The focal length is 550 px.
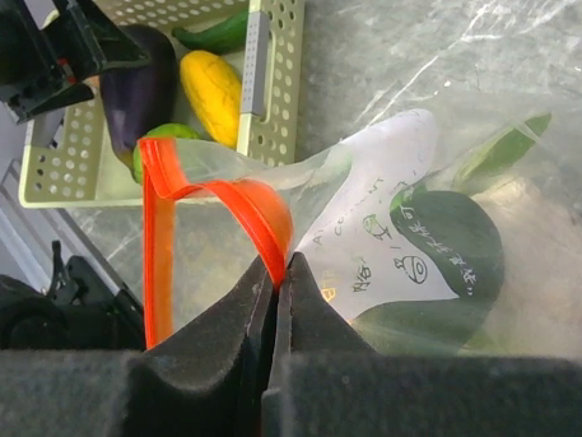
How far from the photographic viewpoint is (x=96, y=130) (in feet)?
2.030

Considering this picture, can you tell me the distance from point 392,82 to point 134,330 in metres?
0.340

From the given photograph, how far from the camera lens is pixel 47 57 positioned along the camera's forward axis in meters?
0.424

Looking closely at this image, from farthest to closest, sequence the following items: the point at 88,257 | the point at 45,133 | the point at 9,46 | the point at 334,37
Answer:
the point at 88,257, the point at 45,133, the point at 334,37, the point at 9,46

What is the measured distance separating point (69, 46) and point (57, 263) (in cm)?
29.0

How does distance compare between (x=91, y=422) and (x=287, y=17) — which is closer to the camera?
(x=91, y=422)

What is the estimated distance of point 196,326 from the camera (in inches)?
3.62

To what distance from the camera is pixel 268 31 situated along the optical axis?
42.0 centimetres

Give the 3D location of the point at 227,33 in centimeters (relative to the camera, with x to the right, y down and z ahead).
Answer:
(-5.8, -16.9, 49.8)

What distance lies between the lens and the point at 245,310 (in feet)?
0.328

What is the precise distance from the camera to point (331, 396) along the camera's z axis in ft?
0.105

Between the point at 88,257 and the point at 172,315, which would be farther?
the point at 88,257

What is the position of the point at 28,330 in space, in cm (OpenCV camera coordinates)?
(-21.6, 9.2, 46.2)

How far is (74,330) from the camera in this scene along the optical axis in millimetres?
508

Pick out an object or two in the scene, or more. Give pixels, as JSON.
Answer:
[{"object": "zipper", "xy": [156, 232]}]

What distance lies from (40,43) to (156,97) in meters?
0.122

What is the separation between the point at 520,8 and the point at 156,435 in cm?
41.7

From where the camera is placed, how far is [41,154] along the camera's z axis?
22.43 inches
